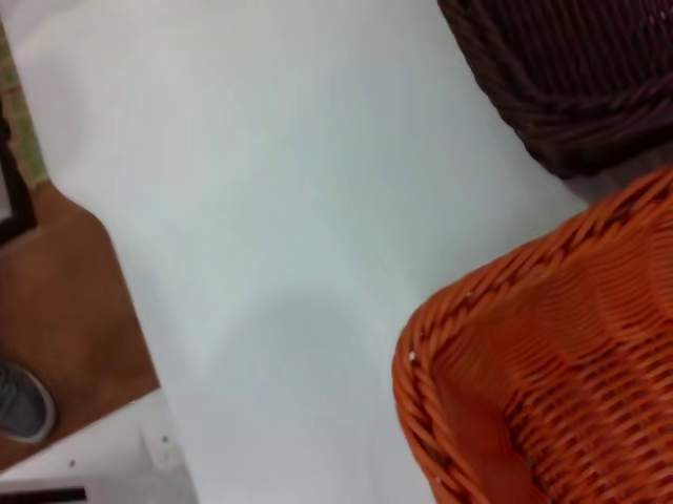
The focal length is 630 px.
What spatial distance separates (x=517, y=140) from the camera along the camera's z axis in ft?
1.099

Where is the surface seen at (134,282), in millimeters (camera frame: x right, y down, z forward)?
(-119, 17, 364)

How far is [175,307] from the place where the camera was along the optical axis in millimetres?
353

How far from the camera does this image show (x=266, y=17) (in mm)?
399

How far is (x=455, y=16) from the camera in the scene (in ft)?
0.877

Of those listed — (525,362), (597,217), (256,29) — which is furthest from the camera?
(256,29)

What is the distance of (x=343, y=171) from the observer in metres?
0.353

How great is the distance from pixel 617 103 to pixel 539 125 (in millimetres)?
27

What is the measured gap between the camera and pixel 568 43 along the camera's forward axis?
328mm

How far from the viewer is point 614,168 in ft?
1.034

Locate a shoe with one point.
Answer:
(20,403)

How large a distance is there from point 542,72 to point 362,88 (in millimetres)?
98

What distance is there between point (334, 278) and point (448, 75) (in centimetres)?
13.1

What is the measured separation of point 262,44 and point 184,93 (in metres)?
0.057

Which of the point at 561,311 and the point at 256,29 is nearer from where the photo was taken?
the point at 561,311

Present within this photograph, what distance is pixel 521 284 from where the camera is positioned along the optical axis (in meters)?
0.218

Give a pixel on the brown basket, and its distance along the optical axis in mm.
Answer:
(568, 84), 323 mm

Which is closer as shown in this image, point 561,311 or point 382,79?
point 561,311

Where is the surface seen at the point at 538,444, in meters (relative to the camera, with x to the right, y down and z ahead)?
(0.086, 0.085, 0.284)
